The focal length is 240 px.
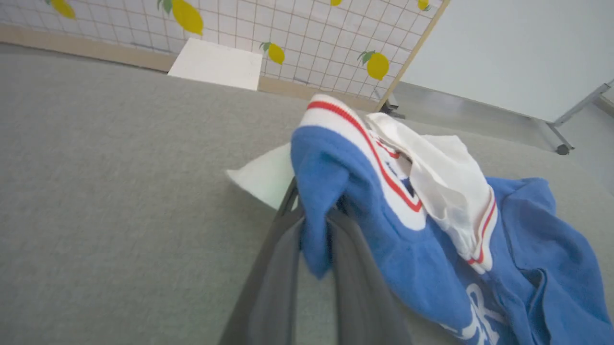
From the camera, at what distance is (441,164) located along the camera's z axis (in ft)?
0.580

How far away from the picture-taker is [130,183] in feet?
0.565

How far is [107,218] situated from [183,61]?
0.585 metres

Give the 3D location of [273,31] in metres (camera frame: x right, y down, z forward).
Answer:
(-0.093, -0.378, 0.667)

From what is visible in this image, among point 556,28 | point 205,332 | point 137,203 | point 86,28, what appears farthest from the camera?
point 556,28

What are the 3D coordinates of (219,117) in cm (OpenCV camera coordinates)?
(-9.0, -4.8, 24.2)

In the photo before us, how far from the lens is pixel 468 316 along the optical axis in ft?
0.460

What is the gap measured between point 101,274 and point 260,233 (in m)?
0.099

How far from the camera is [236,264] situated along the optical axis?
0.519ft

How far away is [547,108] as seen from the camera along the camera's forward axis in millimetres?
1189

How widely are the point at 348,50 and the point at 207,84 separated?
0.572m

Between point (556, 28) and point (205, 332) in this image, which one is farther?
point (556, 28)

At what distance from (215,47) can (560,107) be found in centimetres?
171.1

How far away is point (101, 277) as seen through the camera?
13.4cm

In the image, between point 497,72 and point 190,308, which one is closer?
point 190,308

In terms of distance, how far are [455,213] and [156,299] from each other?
0.637ft

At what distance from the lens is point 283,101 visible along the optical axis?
0.290m

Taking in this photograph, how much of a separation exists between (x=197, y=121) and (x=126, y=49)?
27.55 inches

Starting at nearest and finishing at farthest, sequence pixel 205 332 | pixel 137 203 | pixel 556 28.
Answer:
pixel 205 332, pixel 137 203, pixel 556 28

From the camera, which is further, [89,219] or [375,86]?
[375,86]

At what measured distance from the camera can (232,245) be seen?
165 mm

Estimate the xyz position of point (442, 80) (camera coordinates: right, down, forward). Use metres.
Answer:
(0.615, -0.370, 1.038)

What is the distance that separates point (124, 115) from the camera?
0.211 m
